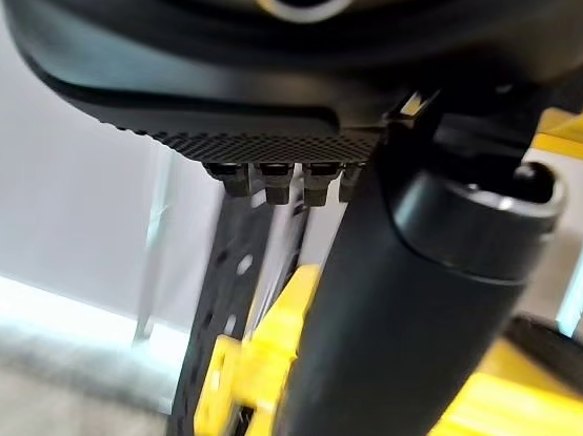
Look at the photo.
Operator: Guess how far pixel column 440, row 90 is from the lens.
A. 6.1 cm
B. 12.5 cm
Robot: A
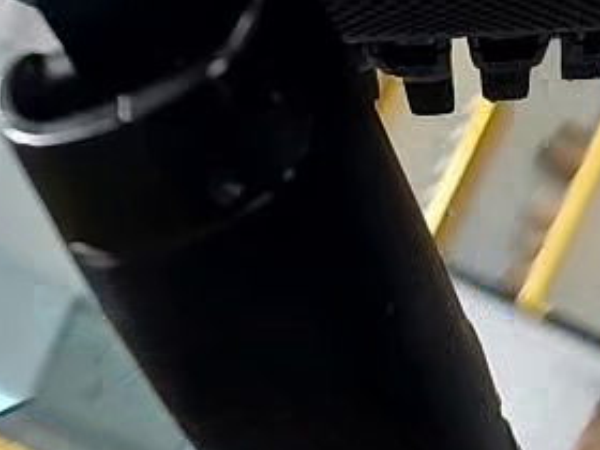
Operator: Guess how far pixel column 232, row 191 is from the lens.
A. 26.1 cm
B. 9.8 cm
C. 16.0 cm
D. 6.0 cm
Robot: D
